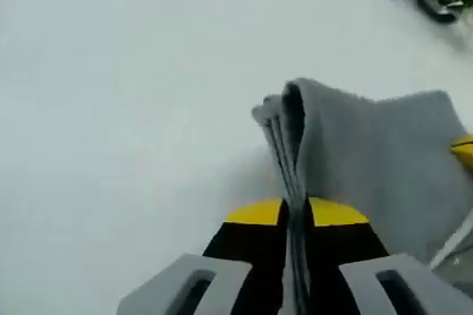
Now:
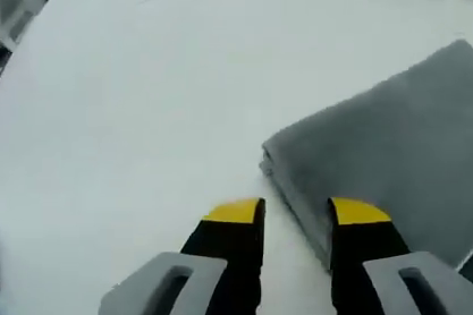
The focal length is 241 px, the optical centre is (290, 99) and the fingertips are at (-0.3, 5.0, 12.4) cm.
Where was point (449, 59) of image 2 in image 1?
[427, 106]
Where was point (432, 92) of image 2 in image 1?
[403, 132]
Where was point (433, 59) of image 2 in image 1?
[413, 100]
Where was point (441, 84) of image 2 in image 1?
[413, 127]
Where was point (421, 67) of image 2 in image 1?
[399, 104]
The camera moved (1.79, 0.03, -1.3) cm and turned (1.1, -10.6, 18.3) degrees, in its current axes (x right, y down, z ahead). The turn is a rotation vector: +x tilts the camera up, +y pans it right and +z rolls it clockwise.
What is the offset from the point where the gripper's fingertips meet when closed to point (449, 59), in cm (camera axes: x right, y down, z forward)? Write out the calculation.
Same point in image 1: (427, 106)
Lens distortion: too large to triangulate
Depth ~ 26.0 cm
Right of the camera ~ 20.7 cm
Down from the camera ~ -5.2 cm
Offset = (right, down, depth) - fingertips = (20.7, -5.2, 26.0) - (-0.3, 5.0, 12.4) = (21.0, -10.2, 13.6) cm
Is that point where the fingertips would close? no
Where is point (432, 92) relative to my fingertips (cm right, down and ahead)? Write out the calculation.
Same point in image 1: (403, 132)
Lens distortion: too large to triangulate
Depth ~ 22.1 cm
Right of the camera ~ 14.9 cm
Down from the camera ~ -0.7 cm
Offset = (right, down, depth) - fingertips = (14.9, -0.7, 22.1) - (-0.3, 5.0, 12.4) = (15.2, -5.7, 9.7) cm
Is that point where the fingertips would close? no
